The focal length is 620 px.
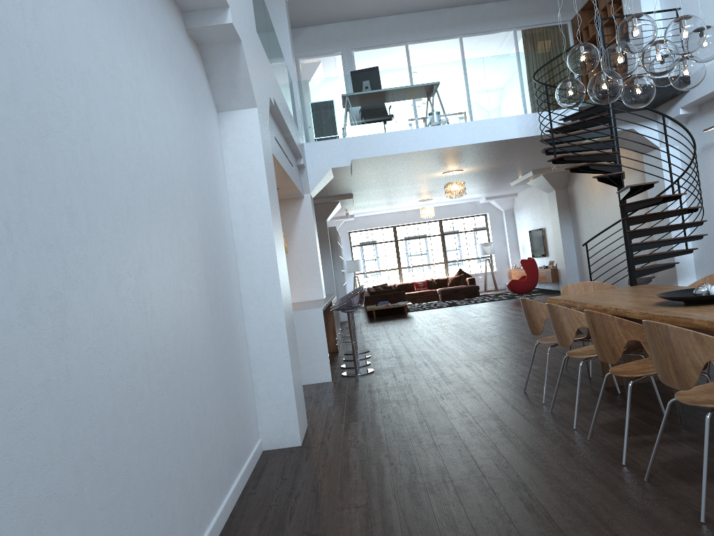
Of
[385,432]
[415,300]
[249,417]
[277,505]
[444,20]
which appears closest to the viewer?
[277,505]

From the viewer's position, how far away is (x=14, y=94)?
1.72 m

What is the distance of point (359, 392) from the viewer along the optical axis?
20.7 feet

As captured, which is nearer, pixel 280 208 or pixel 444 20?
pixel 280 208

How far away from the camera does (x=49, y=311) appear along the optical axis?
1758 millimetres

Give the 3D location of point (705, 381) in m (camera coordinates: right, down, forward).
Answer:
(2.78, 0.91, 4.94)

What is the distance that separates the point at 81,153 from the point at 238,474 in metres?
2.36

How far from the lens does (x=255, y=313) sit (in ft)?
15.1

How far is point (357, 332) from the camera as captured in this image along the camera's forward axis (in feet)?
40.7

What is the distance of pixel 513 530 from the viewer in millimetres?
2759

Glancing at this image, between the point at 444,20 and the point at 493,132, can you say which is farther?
the point at 444,20

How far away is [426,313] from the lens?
14.7m

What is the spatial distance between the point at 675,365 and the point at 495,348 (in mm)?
5323

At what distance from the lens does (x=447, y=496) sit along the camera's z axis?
325cm

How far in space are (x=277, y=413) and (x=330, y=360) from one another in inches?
170

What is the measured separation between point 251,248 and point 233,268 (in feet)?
0.80

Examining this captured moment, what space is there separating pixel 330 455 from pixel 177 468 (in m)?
1.75

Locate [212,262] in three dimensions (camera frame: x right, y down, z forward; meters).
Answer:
(-0.89, -0.03, 3.82)

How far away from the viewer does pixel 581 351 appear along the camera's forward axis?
177 inches

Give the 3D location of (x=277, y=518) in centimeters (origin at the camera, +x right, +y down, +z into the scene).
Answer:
(-42, 132, 326)

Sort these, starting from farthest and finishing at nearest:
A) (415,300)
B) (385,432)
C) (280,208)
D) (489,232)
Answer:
(489,232) → (415,300) → (280,208) → (385,432)

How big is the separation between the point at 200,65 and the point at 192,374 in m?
2.24

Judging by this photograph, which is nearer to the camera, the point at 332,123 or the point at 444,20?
the point at 332,123
